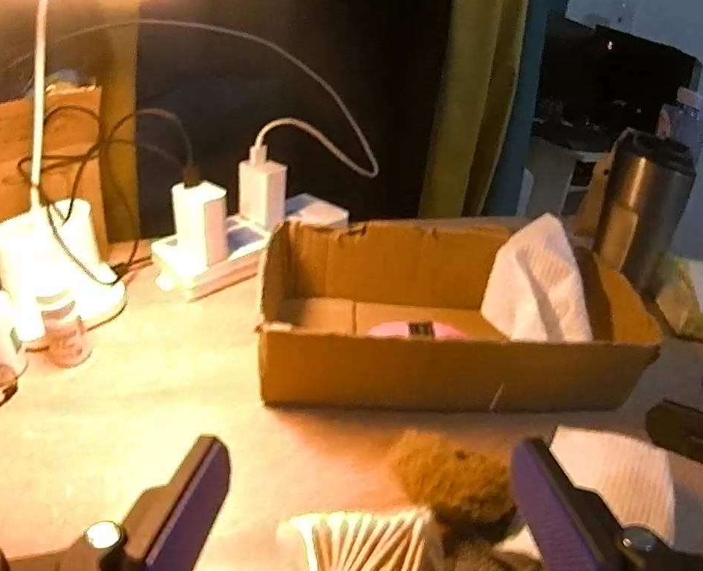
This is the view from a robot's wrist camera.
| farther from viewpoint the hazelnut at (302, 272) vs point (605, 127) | Not found |
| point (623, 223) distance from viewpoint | 38 cm |
